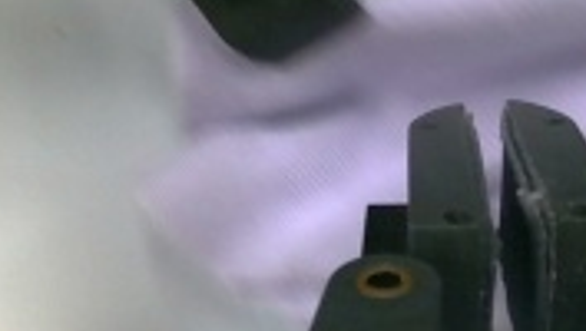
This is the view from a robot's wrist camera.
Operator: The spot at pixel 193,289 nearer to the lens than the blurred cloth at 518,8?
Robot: no
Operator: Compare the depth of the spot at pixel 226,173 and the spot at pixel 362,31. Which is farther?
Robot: Probably the spot at pixel 226,173.
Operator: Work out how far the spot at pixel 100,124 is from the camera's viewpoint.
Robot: Estimated at 18.4 cm.
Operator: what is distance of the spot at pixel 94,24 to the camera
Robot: Looks like 20.2 cm.
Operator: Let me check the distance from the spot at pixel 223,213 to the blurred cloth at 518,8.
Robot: Approximately 7.2 cm.
